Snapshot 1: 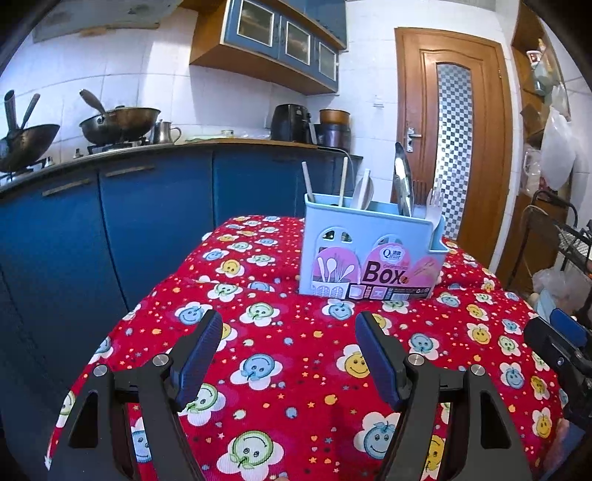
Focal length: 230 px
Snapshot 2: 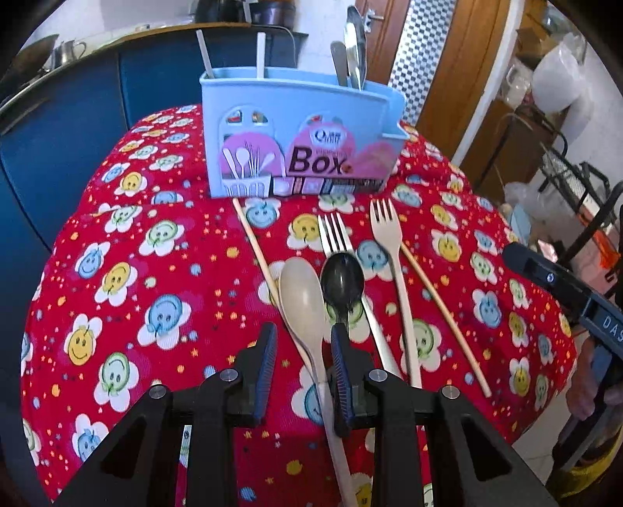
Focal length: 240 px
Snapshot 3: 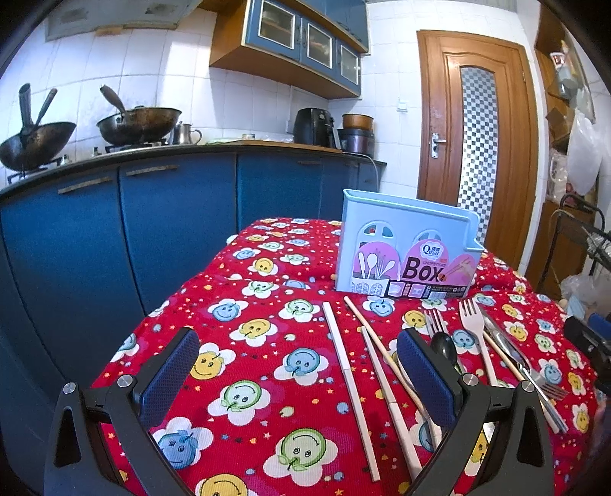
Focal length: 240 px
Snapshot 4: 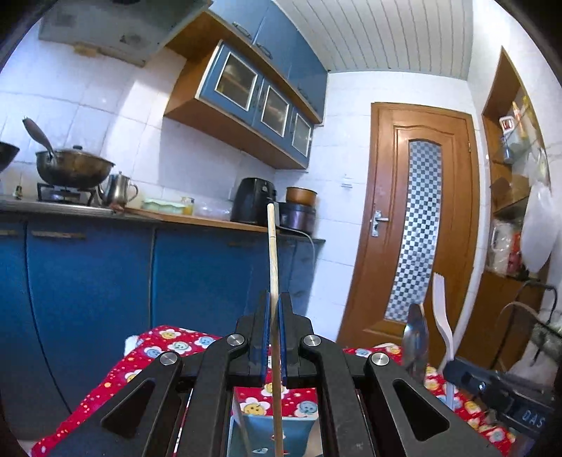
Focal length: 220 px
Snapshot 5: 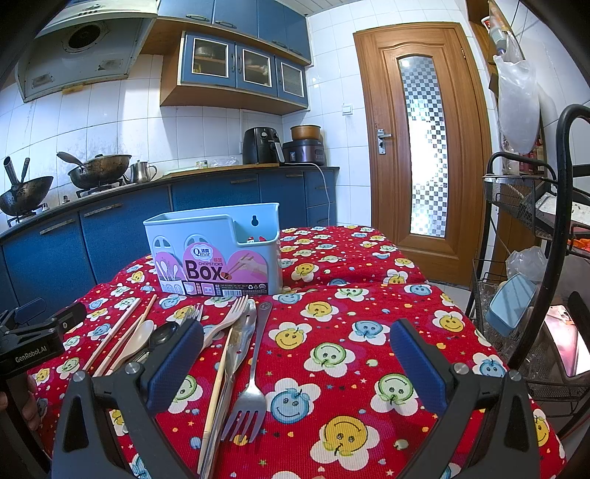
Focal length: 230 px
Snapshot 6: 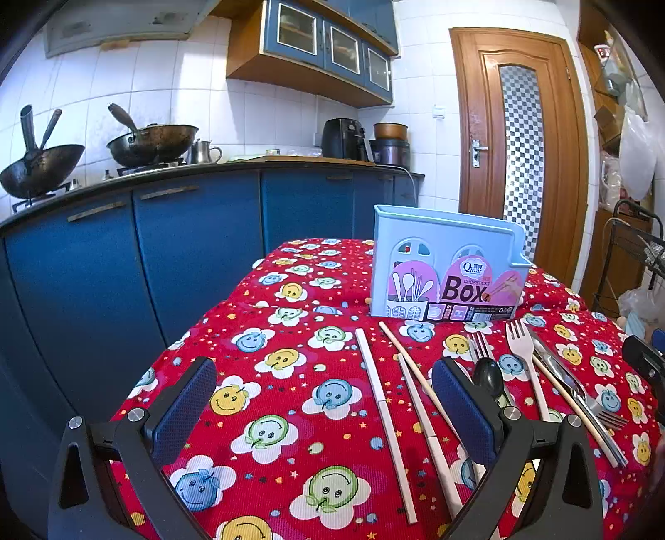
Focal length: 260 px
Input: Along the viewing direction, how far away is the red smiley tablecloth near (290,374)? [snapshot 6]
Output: Its depth is about 19.0 cm.
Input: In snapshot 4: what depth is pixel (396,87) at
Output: 126.0 cm from the camera.
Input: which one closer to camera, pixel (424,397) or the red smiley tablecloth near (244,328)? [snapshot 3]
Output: Pixel (424,397), I think.
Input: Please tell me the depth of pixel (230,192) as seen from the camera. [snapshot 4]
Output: Maybe 143.3 cm.
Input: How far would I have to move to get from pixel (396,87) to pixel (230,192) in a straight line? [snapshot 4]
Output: They're about 162.1 cm apart.
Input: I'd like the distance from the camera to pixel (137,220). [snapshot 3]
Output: 51.3 cm, roughly.
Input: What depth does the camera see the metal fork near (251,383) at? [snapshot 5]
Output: 14.6 cm from the camera.
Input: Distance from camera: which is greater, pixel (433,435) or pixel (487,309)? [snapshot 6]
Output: Pixel (487,309), it's more distant.
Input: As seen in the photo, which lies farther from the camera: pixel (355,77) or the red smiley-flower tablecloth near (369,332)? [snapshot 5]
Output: I'd go with pixel (355,77).
